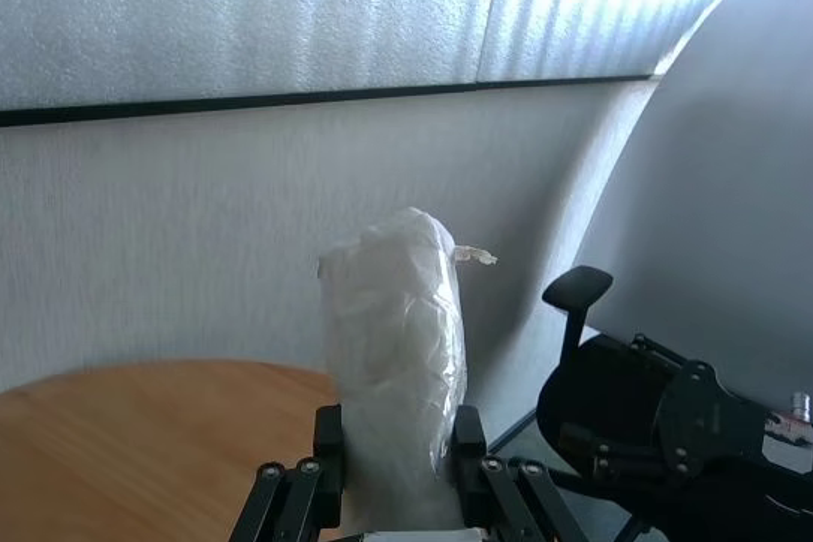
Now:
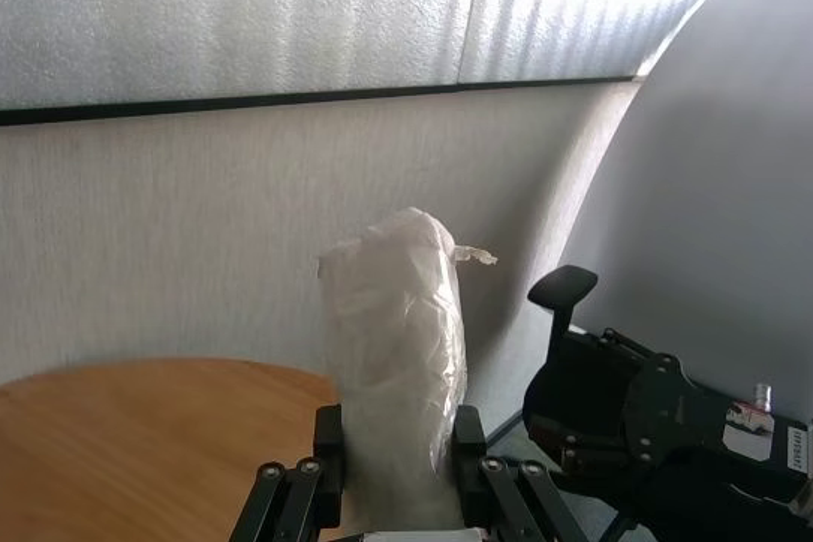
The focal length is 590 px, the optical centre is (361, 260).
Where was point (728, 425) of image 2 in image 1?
[767, 436]
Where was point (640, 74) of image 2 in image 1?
[657, 72]
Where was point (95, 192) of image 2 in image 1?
[114, 192]
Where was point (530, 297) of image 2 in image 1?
[544, 298]
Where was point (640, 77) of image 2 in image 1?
[657, 75]
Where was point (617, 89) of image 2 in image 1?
[634, 87]
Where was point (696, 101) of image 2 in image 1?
[715, 100]
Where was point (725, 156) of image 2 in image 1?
[744, 156]
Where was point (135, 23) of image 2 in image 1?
[157, 21]
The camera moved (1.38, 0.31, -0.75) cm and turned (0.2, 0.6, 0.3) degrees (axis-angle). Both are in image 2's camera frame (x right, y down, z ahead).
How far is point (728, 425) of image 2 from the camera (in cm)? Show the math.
Same point in image 1: (767, 436)
Lens distortion: small
With the camera's turn undone = (767, 436) rotated by (-0.2, -0.6, -0.3) degrees = (759, 435)
Parallax in x = 759 - 728 = 31 px
Pixels from centre = 759 - 361 = 398 px
Depth = (focal length · move right - pixels from centre · move ahead) / parallax = (590 · 1.38 - 398 · (-0.75)) / 31 = (814.2 - (-298.5)) / 31 = 1112.7 / 31 = 35.9 cm
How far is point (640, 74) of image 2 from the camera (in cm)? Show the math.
Same point in image 1: (657, 72)
Lens distortion: small
With the camera's turn undone = (657, 72) rotated by (-0.2, -0.6, -0.3) degrees = (648, 74)
Parallax in x = 648 - 640 = 8 px, too small to triangulate
Estimated depth ≈ 129.6 cm
